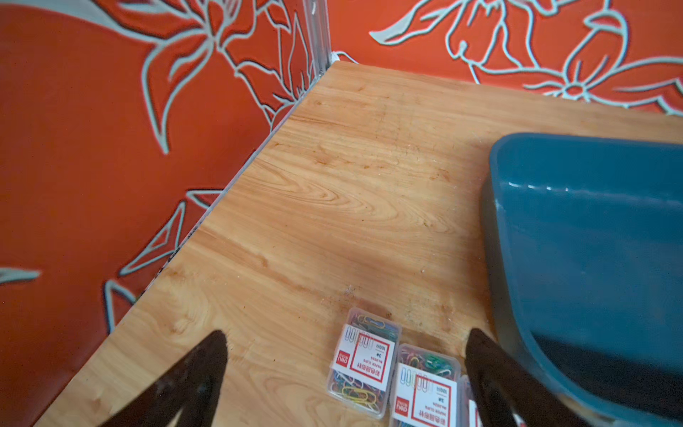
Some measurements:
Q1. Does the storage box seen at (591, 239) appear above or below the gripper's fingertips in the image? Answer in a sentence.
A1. The storage box seen at (591, 239) appears above the gripper's fingertips in the image.

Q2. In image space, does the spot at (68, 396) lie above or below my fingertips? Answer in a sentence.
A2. The spot at (68, 396) appears below the fingertips in the image.

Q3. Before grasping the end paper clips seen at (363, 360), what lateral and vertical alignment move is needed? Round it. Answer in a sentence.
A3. Correction is 1 inch to the right and 5 inches down.

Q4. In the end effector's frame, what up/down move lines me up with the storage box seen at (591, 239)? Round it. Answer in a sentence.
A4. The TCP, moving up or down in the gripper's own frame to center on the storage box seen at (591, 239), needs to go 3 inches down.

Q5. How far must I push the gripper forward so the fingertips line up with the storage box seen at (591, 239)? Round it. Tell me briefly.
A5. Roughly 6 inches ahead of the tips.

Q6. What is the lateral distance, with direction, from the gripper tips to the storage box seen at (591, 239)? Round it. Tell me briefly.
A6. 11 inches to the right, approximately.

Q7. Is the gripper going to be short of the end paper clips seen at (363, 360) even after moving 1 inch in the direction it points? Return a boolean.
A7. true

